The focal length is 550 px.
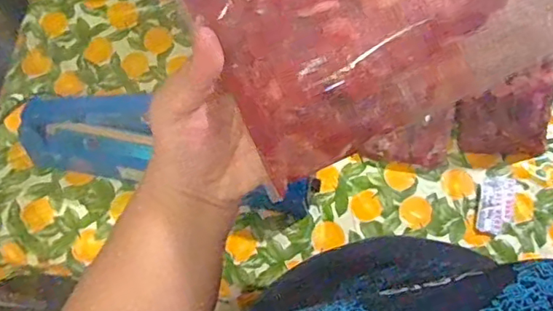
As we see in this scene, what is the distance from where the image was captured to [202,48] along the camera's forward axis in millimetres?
287

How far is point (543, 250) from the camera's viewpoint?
29.37 inches

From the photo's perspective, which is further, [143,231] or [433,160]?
[433,160]

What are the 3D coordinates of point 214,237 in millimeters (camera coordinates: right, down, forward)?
(-39, 54, 362)

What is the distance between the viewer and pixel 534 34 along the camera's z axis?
0.681 m

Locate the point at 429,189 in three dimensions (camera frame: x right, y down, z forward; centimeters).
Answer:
(22.2, 4.9, 78.1)

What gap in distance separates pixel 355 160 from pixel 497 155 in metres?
0.206

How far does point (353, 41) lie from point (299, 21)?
35 mm

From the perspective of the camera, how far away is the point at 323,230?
2.484ft

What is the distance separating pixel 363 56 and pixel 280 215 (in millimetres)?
492

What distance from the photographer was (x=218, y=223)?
0.360m

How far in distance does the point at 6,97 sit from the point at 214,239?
60.8 centimetres

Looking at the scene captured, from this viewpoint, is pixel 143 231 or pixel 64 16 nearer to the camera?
pixel 143 231

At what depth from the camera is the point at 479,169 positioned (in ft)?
2.604

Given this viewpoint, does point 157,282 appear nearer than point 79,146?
Yes

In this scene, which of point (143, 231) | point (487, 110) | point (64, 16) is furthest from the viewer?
point (64, 16)

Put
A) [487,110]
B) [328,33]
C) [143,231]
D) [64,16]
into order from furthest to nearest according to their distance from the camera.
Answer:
[64,16]
[487,110]
[143,231]
[328,33]

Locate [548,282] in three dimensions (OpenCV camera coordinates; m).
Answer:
(0.140, 0.065, 0.276)

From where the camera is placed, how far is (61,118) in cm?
71.7

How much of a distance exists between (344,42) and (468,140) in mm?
550

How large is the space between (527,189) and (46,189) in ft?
2.229

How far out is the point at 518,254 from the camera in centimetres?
74.4

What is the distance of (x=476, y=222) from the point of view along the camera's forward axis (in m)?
0.758
